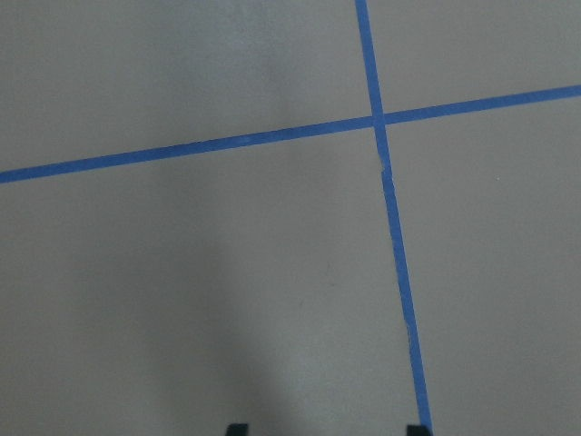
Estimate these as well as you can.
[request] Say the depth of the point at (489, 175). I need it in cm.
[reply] The camera is 37.7 cm from the point at (489, 175).
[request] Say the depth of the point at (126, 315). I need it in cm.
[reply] The camera is 36.6 cm from the point at (126, 315).
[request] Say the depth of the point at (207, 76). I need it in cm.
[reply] The camera is 37.0 cm from the point at (207, 76).
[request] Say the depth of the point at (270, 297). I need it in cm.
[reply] The camera is 37.0 cm from the point at (270, 297).
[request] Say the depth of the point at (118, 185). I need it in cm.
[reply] The camera is 36.7 cm from the point at (118, 185).
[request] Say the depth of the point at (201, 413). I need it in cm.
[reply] The camera is 36.7 cm from the point at (201, 413).
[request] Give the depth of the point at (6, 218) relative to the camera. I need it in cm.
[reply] About 36.3 cm from the camera.
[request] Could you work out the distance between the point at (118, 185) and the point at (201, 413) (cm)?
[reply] roughly 21.2 cm
